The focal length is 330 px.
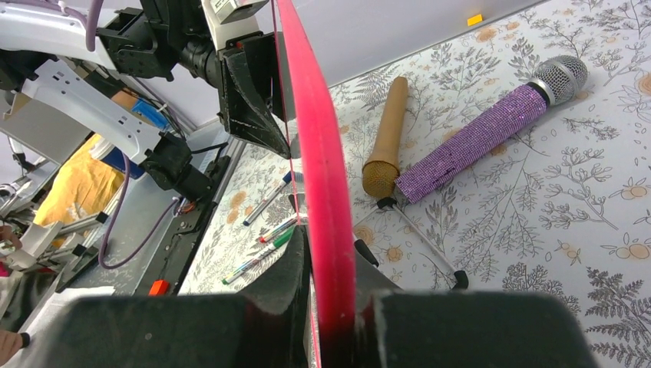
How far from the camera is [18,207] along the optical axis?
2.055m

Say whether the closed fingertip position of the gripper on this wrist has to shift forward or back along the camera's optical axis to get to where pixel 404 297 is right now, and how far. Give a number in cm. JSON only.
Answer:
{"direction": "back", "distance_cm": 11.6}

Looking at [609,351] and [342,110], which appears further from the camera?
[342,110]

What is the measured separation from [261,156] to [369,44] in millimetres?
331

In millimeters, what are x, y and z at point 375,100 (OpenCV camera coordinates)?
(82, -156, 589)

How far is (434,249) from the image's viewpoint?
356 millimetres

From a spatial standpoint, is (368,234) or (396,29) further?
(396,29)

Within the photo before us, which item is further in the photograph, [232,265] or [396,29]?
[396,29]

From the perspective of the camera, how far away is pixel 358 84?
2.149 ft

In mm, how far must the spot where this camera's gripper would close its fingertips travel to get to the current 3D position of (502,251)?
242

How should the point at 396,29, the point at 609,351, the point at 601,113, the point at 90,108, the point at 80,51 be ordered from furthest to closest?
the point at 396,29
the point at 90,108
the point at 80,51
the point at 601,113
the point at 609,351

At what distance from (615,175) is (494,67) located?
239mm

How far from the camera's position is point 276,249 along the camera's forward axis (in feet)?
1.608

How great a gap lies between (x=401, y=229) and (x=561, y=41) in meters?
0.332

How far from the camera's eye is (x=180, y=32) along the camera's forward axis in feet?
1.238

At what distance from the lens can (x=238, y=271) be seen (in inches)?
19.65

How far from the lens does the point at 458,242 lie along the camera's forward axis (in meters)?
0.346

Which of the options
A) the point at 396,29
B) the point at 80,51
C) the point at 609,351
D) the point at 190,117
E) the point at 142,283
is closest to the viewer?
the point at 609,351

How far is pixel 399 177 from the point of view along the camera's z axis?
0.398 m

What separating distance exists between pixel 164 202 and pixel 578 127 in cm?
81.4

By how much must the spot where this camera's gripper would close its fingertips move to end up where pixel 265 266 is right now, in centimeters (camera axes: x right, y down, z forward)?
(-9.1, 9.6, 33.1)

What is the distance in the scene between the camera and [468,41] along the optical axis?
21.43 inches

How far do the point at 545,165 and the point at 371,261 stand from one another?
0.212 m

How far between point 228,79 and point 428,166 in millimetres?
239

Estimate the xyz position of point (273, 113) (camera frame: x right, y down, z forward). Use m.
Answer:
(-0.067, -0.091, 0.406)

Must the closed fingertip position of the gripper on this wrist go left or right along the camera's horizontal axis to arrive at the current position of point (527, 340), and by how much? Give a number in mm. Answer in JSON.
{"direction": "right", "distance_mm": 19}

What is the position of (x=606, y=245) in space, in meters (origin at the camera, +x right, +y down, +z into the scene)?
(0.233, 0.049, 0.275)
